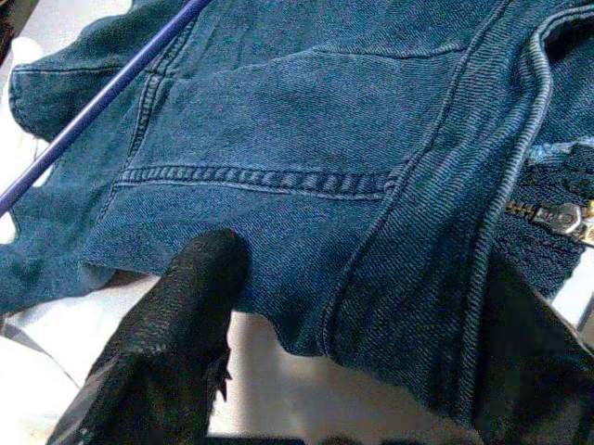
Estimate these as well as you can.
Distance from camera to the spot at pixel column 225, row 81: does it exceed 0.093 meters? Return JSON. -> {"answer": true}
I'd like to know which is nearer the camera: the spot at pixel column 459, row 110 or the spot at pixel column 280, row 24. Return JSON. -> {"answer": "spot at pixel column 459, row 110"}
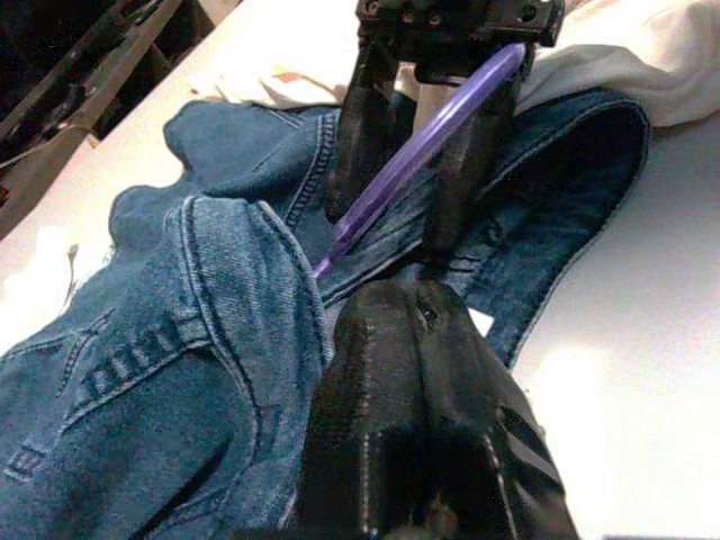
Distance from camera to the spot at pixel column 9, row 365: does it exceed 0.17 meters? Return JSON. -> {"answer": true}
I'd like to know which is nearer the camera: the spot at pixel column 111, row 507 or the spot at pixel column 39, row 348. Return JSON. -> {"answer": "spot at pixel column 111, row 507"}
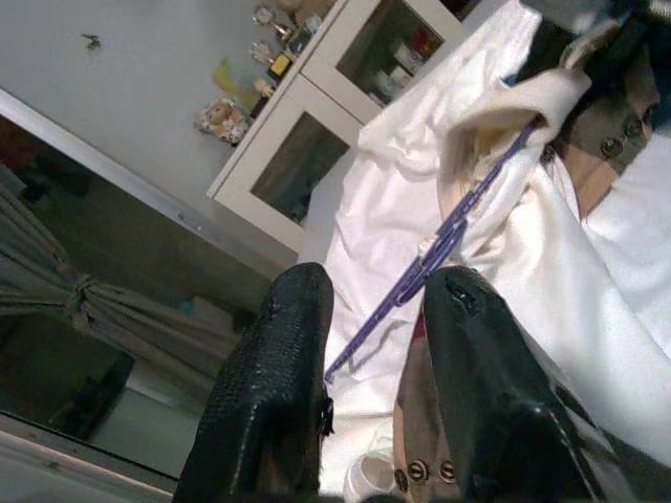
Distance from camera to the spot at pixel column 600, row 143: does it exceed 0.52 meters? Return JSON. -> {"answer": false}
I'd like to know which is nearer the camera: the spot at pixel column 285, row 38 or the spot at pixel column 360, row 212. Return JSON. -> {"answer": "spot at pixel column 360, row 212"}
